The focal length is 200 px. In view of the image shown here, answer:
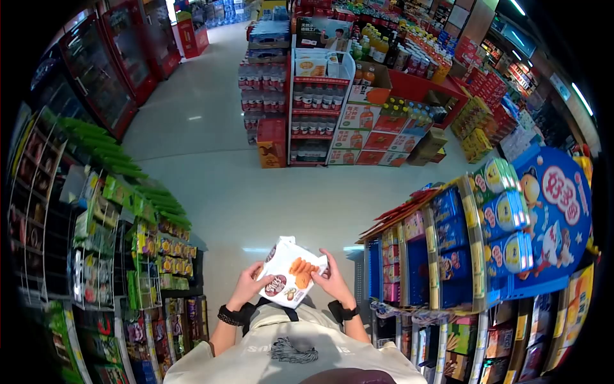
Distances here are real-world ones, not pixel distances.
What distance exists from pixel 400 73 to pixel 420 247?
126.7 centimetres

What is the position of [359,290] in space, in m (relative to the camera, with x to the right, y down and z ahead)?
(0.431, 0.718, 1.440)

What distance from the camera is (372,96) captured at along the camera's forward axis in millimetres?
1099

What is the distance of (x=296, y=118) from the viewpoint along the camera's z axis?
1.30m

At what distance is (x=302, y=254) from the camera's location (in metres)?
0.47

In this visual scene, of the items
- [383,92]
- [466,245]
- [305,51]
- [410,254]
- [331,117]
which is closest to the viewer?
[466,245]

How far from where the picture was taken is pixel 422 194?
585 mm

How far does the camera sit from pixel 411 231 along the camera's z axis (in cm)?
71.4

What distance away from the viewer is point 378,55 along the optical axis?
1.02 metres

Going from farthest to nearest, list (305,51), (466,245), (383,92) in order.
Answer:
(383,92), (305,51), (466,245)

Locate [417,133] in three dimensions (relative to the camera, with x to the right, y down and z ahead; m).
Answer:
(1.001, -0.615, 1.509)

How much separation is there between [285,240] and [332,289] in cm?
17.6

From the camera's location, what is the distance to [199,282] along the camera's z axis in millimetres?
1302

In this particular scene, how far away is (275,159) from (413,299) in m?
1.47

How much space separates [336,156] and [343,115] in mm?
501

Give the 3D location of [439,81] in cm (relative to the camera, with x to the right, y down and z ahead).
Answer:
(113.2, -102.2, 115.4)

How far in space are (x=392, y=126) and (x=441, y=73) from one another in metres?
0.68

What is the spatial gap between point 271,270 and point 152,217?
1.879 feet

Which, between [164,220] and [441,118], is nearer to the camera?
[164,220]

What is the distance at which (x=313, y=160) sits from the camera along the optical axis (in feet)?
5.70

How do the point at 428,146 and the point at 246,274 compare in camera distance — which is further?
the point at 428,146

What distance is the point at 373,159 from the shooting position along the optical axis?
1.82 meters

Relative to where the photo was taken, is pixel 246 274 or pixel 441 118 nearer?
pixel 246 274
